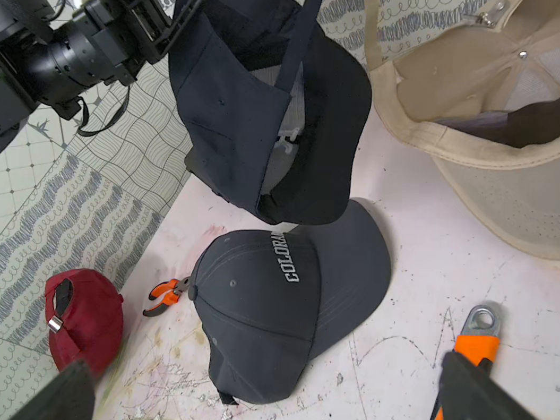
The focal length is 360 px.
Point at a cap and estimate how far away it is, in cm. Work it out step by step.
Pixel: (282, 290)
Opposite edges: (203, 329), (389, 281)
Apparent size = sqrt((389 - 203)^2 + (329 - 281)^2) = 192 px
Real size: about 20.0 cm
Distance = focal length * real size / apparent size = 360 * 20.0 / 192 = 37.5 cm
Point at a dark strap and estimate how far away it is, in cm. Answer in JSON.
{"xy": [295, 51], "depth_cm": 27.3}
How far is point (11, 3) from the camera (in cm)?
30.4
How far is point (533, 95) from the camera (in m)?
0.368
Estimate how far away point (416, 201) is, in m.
0.404
